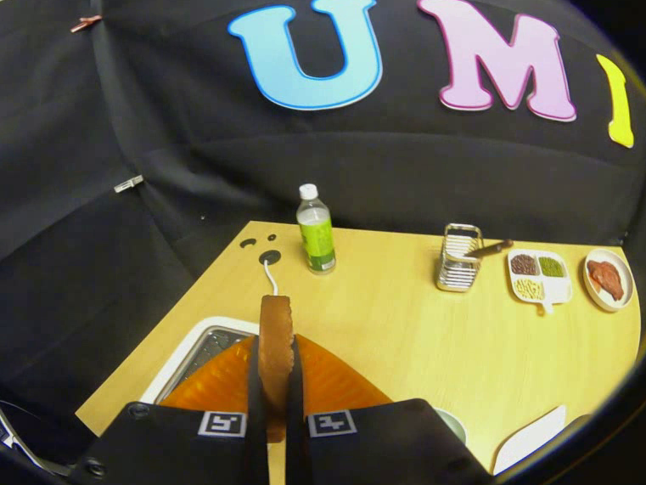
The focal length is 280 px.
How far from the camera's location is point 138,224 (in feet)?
2.399

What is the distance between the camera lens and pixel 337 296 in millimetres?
531

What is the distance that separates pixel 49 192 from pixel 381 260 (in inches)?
33.74

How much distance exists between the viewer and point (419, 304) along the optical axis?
0.488 m

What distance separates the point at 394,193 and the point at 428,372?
0.464 m

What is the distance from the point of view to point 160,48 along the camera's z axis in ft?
1.517

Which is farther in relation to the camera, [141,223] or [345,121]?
[141,223]

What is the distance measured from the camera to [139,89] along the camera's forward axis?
21.91 inches

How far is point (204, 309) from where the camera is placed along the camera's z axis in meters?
0.532

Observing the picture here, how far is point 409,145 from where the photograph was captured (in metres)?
0.560

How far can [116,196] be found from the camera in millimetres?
647

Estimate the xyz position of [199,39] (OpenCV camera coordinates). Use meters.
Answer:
(-0.274, -0.566, 0.446)

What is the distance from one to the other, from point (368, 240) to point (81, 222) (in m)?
0.772

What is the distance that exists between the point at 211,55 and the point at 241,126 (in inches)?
9.12

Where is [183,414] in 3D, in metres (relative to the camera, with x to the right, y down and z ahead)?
(-0.040, 0.064, 0.063)

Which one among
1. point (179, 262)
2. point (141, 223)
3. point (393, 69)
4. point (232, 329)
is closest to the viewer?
point (232, 329)

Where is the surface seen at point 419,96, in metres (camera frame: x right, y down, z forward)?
(0.213, -0.335, 0.474)

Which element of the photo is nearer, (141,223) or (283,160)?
(283,160)

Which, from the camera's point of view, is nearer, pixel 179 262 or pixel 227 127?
pixel 227 127

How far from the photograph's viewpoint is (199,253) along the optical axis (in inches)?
35.80

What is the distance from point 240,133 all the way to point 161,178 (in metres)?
0.323

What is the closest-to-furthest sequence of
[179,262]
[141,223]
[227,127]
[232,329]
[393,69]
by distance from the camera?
[232,329], [393,69], [227,127], [141,223], [179,262]

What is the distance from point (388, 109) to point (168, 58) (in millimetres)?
582
